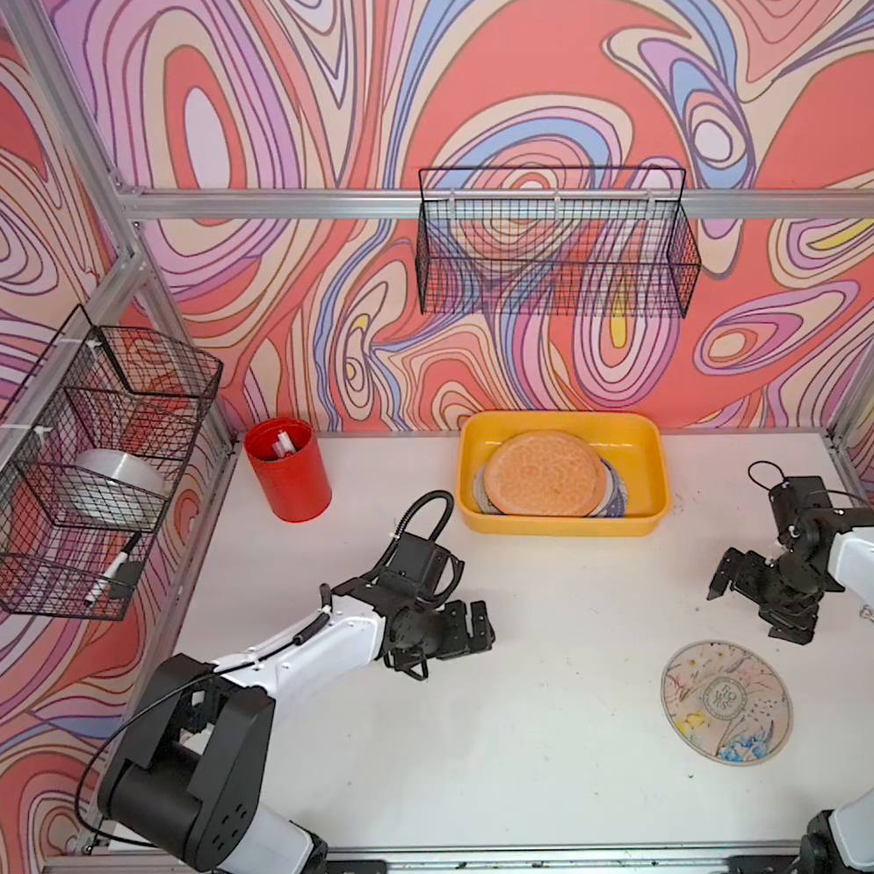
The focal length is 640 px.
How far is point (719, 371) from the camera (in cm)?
117.1
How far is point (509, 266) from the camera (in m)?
1.02
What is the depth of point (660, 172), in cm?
91.2
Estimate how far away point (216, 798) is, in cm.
43.5
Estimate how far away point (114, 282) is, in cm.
89.5
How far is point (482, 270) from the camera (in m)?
1.02
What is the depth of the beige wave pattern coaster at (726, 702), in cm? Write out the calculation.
Endpoints: (726, 642), (726, 762)
True size: about 16.9 cm
Size in the image = 762 - 642 = 120 px
Distance = focal length * true size / size in the image = 640 * 16.9 / 120 = 90.1 cm
